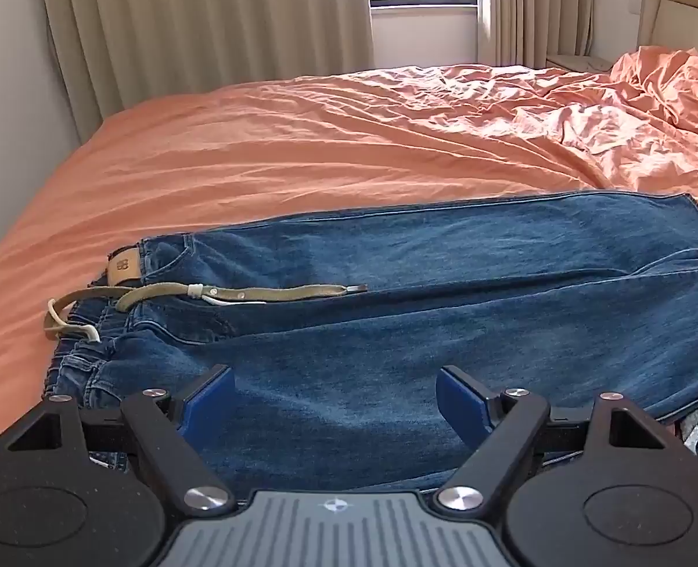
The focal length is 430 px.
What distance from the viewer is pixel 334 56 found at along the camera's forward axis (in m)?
1.685

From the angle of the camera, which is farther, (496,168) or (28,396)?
(496,168)

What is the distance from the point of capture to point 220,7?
146.5cm

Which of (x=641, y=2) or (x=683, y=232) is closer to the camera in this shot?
(x=683, y=232)

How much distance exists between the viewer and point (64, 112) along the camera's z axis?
158.8cm

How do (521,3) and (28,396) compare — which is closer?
(28,396)

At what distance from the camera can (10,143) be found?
115.2 cm

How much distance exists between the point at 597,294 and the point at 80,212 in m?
0.797

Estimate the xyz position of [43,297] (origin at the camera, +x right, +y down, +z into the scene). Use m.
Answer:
(-0.419, 0.023, 0.489)

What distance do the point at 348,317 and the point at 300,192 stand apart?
0.276 metres

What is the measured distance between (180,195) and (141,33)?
1.368 m

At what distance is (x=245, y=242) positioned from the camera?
0.556 m

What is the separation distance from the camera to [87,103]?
5.230ft

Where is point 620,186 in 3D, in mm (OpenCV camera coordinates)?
(488, -170, 652)

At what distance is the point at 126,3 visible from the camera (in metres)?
1.377

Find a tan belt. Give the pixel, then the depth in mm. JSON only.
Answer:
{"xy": [240, 292], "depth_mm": 475}

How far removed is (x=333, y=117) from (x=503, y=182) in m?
0.426

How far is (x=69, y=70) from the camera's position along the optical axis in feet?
4.801
